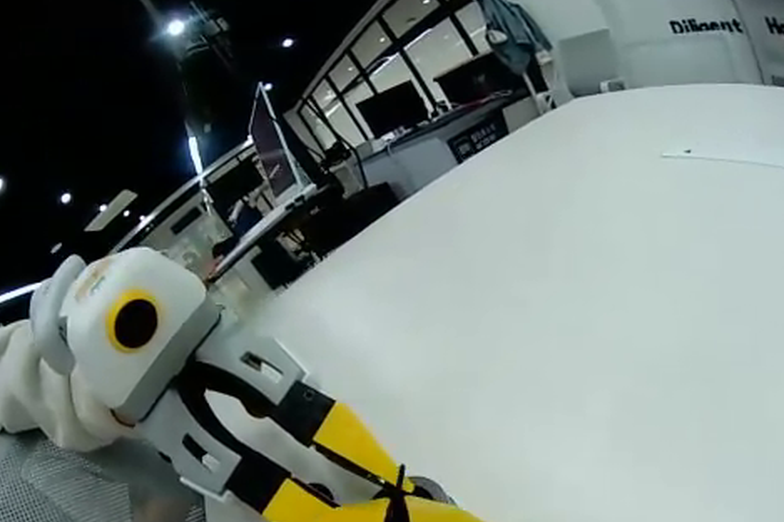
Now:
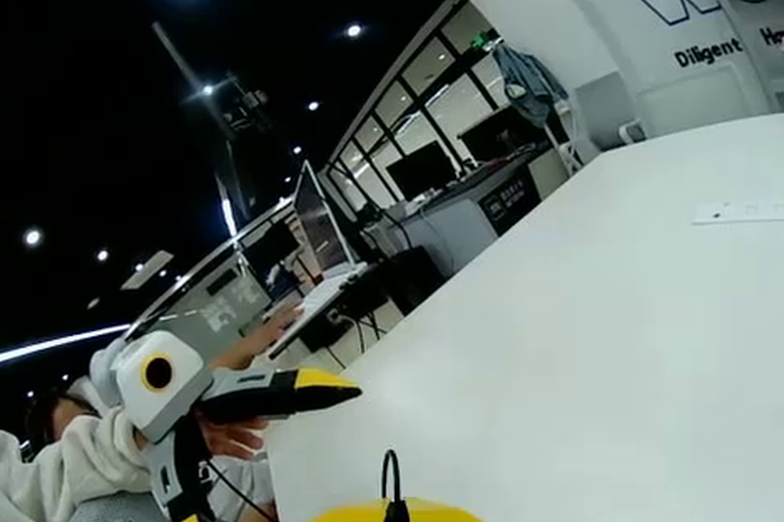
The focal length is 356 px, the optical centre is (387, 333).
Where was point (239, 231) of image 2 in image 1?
[205, 169]
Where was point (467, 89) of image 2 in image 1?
[449, 35]
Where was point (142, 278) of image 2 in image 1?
[106, 219]
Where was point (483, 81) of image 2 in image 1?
[467, 28]
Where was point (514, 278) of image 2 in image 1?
[467, 199]
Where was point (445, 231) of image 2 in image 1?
[411, 168]
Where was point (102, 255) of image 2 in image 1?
[65, 197]
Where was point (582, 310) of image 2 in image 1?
[534, 224]
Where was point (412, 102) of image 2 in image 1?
[390, 44]
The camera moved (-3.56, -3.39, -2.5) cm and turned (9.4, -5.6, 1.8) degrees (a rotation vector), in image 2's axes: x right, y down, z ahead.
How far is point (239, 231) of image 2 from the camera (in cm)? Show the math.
In image 1: (205, 169)
Lens distortion: too large to triangulate
Depth ≈ 475.6 cm
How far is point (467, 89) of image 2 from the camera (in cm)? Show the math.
In image 1: (449, 35)
Lens distortion: too large to triangulate
Depth ≈ 289.1 cm
